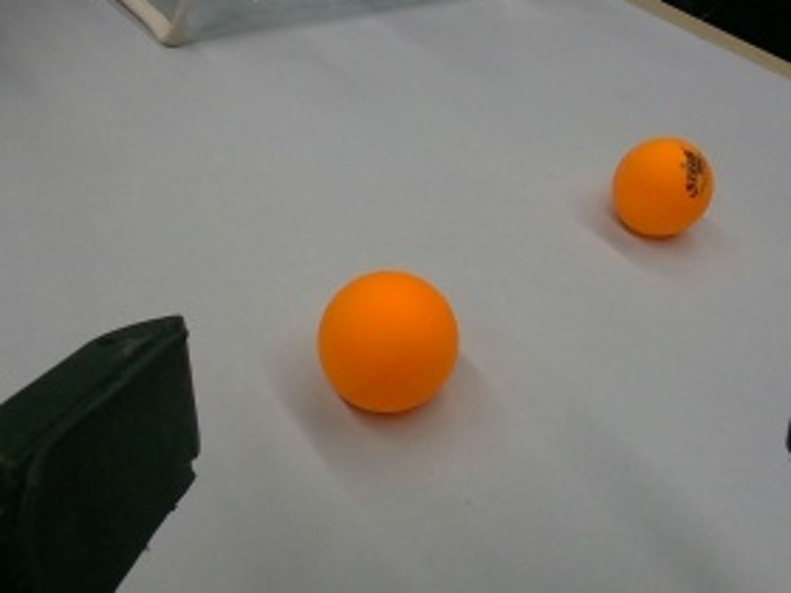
Query: The orange ball @ (388, 323) — how wide is it in reality (centimetres)? Answer in a sentence.
Result: The real width of the orange ball @ (388, 323) is roughly 3.8 cm.
Query: What's the distance from my viewpoint to the orange ball @ (388, 323) (centimetres)? Answer in a sentence.
Result: The distance from the camera to the orange ball @ (388, 323) is 16.0 cm.
